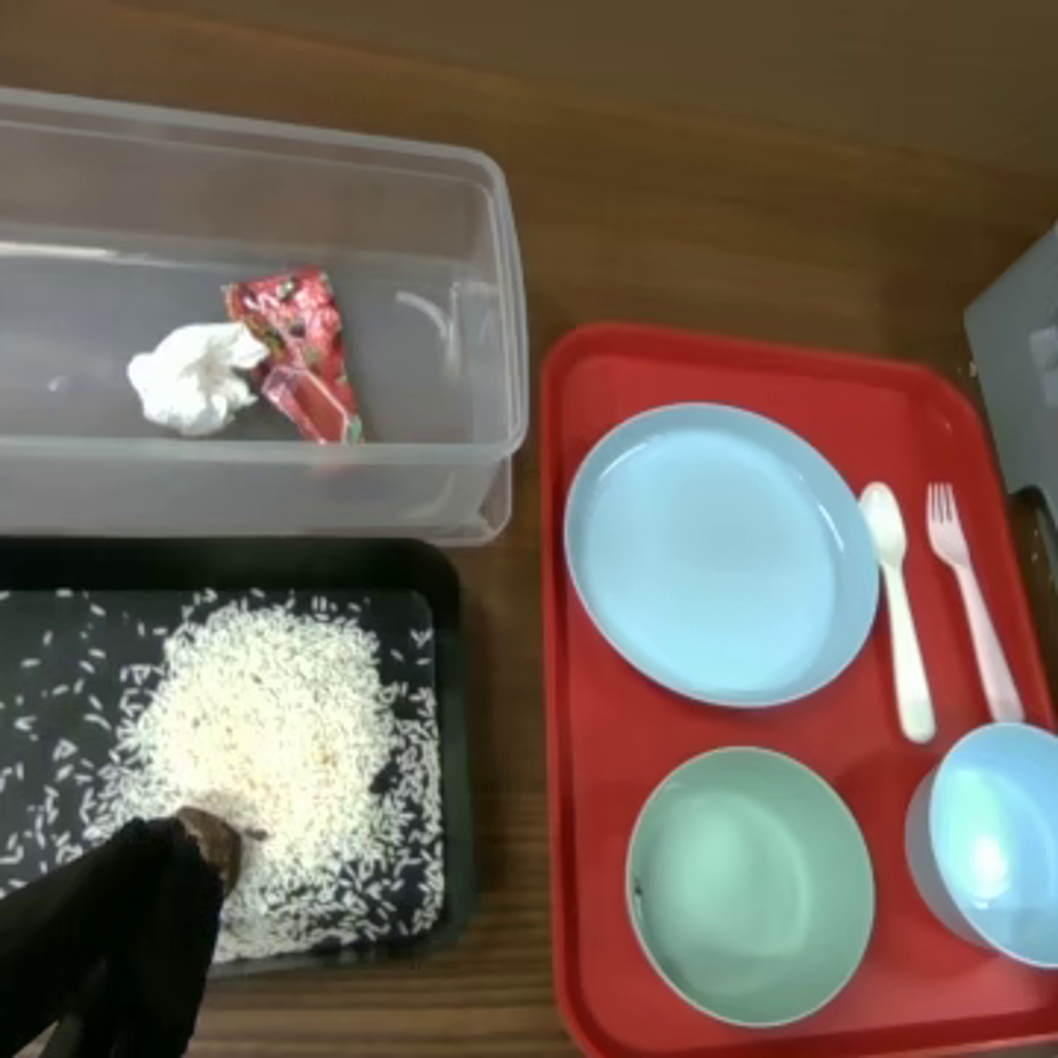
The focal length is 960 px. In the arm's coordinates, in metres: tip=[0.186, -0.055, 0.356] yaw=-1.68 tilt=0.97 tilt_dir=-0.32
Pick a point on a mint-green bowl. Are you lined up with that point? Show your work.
Mint-green bowl: at (750, 865)
Going straight down, the gripper lands at: (416, 987)
Error right in the image ≈ 0.155 m
Error up in the image ≈ 0.057 m
Image right, in the arm's axes = (cos(yaw), sin(yaw)) = (cos(-1.68), sin(-1.68)) = (-0.109, -0.994)
Image up, in the arm's axes = (-sin(yaw), cos(yaw)) = (0.994, -0.109)
Move = error right × image right + error up × image up = 0.155 × (-0.109, -0.994) + 0.057 × (0.994, -0.109) = (0.040, -0.160) m
New position = tip + move = (0.186, -0.055) + (0.040, -0.160) = (0.226, -0.215) m
Distance to move = √(0.040² + (-0.160)²) = 0.165 m
Lined up (within 0.02 m)? 0.165 ≥ 0.02, so no
